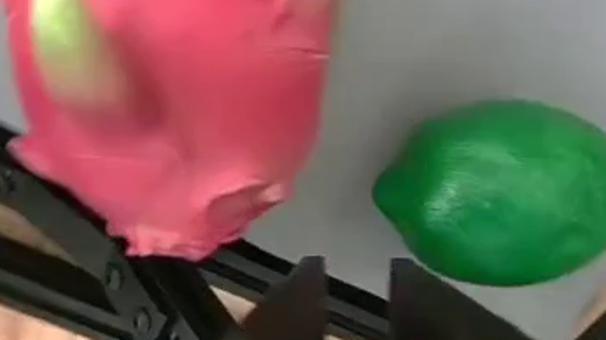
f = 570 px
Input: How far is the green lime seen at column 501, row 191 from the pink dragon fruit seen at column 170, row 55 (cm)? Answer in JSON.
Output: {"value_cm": 10.6}
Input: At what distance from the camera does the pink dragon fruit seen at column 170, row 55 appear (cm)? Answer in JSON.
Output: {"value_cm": 12.7}
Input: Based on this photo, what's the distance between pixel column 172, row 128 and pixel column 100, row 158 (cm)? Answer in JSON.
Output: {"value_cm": 2.0}
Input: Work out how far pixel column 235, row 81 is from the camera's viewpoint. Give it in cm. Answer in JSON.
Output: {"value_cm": 13.4}
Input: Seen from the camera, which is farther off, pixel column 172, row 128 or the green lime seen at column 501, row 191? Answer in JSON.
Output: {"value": "green lime seen at column 501, row 191"}
